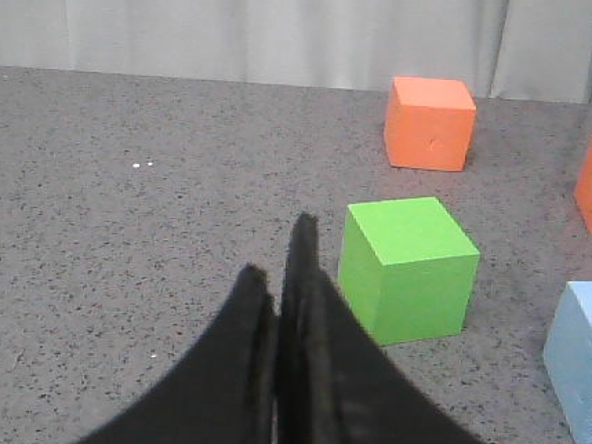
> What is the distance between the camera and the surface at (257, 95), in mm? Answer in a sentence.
The distance between the lens and the surface at (257, 95) is 678 millimeters.
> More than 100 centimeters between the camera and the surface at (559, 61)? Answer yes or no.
No.
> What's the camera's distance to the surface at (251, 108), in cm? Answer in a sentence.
Seen from the camera, the surface at (251, 108) lies at a depth of 65.4 centimeters.
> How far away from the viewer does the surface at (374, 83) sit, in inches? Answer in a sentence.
From the viewpoint of this photo, the surface at (374, 83) is 27.9 inches away.
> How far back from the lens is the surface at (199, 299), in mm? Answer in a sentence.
Measured from the camera, the surface at (199, 299) is 430 millimeters away.
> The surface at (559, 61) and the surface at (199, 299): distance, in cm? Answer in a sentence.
In the real scene, the surface at (559, 61) and the surface at (199, 299) are separated by 47.0 centimeters, point to point.
